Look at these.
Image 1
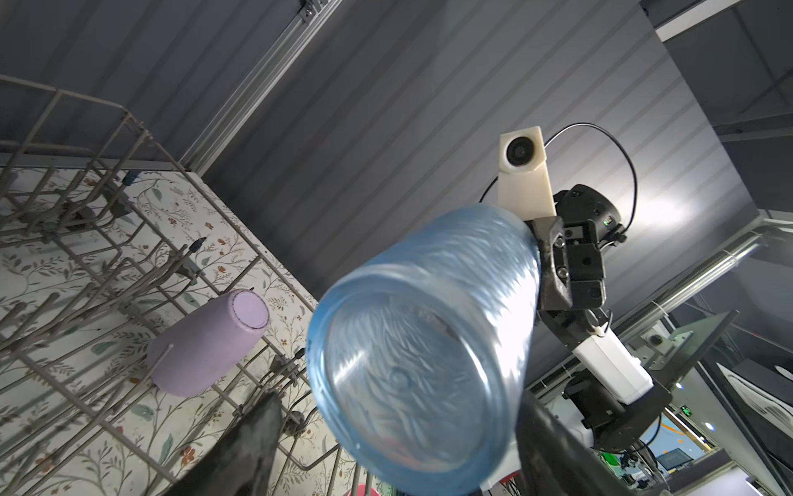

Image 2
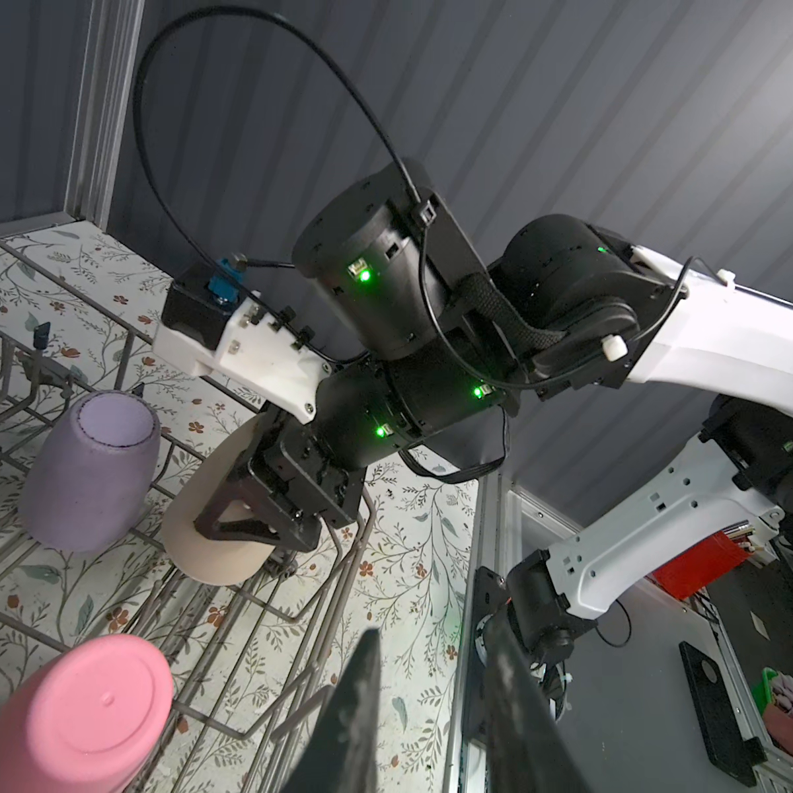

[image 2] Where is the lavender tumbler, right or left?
left
